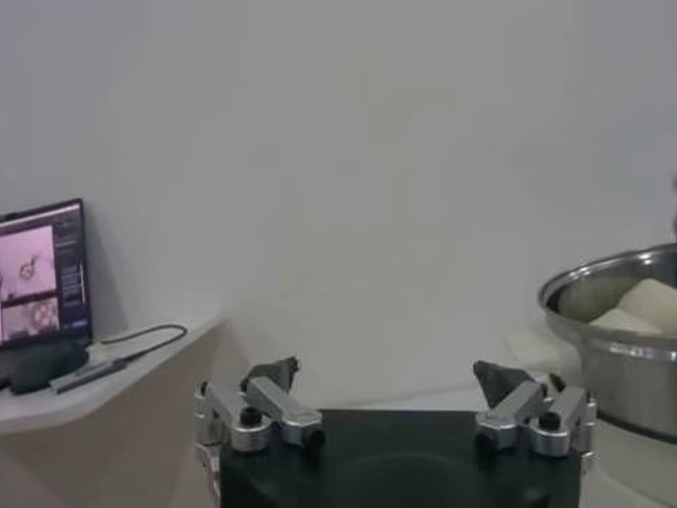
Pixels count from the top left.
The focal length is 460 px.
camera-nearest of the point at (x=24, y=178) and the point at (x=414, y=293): The point at (x=414, y=293).
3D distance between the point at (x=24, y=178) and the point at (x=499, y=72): 0.88 meters.
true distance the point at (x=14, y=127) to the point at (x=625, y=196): 1.07 meters.
